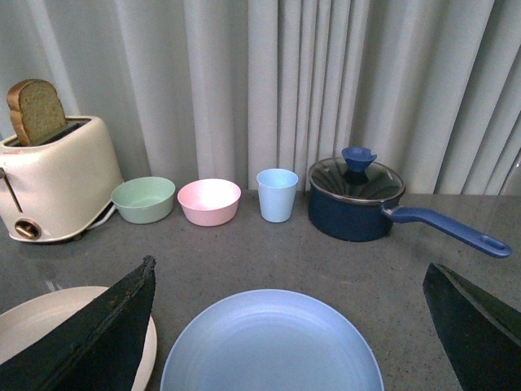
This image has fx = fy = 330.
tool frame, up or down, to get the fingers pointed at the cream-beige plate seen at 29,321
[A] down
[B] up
A
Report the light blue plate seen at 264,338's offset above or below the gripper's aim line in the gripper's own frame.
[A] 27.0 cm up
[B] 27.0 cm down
B
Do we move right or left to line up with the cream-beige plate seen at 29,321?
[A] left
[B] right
A
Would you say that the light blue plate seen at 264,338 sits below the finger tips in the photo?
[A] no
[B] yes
B
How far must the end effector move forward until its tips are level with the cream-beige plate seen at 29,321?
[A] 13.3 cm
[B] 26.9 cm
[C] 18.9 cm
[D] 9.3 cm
C
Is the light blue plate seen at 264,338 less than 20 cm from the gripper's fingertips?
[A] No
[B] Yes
A
